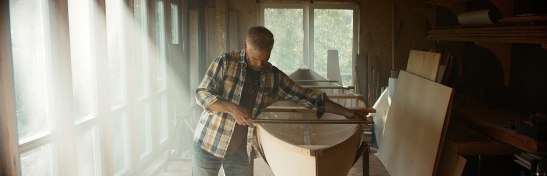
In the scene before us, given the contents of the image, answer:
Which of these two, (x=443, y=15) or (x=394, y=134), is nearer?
(x=394, y=134)

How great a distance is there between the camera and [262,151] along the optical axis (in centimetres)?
305

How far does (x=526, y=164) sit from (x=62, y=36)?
10.9 ft

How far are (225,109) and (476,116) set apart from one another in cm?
258

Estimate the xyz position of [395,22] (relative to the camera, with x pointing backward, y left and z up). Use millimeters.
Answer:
(-7355, -1946, 1041)

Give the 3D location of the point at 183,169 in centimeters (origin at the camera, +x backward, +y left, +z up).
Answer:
(-515, 100, -91)

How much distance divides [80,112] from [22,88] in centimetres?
88

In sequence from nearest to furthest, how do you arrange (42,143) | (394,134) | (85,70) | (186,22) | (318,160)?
1. (318,160)
2. (42,143)
3. (85,70)
4. (394,134)
5. (186,22)

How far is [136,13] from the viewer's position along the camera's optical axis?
4.80 metres

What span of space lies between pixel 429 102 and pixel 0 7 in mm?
3147

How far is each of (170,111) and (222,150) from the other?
3.51m

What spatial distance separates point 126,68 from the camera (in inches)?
178

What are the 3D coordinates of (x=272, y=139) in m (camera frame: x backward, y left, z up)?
(-2.80, 0.01, -0.31)

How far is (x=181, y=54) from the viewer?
557 cm

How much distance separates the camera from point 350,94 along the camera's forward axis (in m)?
4.61

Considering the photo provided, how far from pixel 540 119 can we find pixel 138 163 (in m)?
3.68

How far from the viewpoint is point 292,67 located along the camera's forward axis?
767 centimetres

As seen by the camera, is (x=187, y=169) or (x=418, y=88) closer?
(x=418, y=88)

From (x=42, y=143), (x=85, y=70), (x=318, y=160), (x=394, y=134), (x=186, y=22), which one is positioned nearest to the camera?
(x=318, y=160)

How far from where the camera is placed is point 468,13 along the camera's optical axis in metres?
4.64

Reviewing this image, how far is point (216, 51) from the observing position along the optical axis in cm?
730

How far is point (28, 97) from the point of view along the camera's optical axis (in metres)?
2.84
